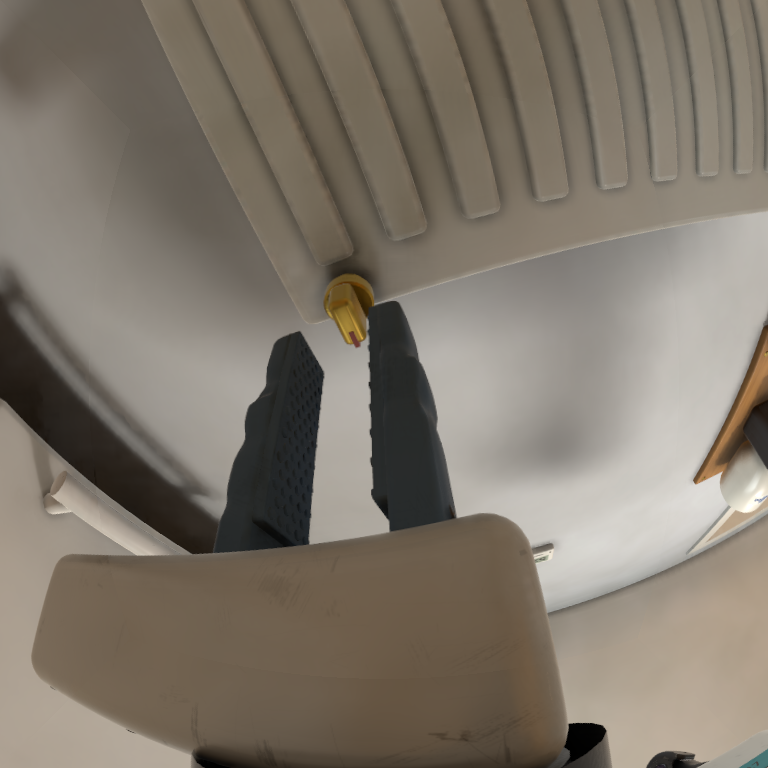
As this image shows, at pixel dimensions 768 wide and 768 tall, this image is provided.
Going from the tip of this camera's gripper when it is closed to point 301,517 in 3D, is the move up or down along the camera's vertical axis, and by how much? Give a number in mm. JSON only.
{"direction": "down", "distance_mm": 55}

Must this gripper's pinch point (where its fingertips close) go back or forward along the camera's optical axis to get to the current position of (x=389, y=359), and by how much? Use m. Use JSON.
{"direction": "back", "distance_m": 0.033}

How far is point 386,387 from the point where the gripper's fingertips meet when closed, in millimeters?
46

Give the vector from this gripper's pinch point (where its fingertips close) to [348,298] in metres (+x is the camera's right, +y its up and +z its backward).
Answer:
(-0.011, 0.014, -0.006)

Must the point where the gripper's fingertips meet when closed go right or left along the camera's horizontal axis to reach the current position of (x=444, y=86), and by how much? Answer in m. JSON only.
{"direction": "right", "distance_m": 0.025}

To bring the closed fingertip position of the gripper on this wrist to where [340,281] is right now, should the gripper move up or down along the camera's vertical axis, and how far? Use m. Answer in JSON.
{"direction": "up", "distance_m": 0.024}

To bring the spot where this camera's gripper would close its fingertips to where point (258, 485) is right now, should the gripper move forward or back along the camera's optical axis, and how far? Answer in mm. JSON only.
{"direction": "back", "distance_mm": 50}

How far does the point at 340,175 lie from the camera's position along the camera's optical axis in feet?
0.442

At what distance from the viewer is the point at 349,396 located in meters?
0.341

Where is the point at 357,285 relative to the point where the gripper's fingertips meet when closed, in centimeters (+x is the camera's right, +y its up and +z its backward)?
(-0.8, 2.2, -1.7)

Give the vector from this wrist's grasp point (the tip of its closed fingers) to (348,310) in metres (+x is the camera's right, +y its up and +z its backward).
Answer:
(-0.011, 0.009, -0.007)

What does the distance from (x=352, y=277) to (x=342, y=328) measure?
0.024m

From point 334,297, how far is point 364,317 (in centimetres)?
1.9

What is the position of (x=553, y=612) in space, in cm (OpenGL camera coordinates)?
(67.2, -90.6, -119.2)

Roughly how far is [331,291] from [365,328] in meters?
0.021

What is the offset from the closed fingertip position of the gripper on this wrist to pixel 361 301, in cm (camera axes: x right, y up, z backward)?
(-0.7, 1.6, -2.2)

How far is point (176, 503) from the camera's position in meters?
0.470

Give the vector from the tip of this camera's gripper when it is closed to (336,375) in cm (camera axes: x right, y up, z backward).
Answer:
(-3.8, -1.2, -18.8)

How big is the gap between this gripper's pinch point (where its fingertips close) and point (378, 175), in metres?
0.063

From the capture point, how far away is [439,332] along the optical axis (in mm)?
299
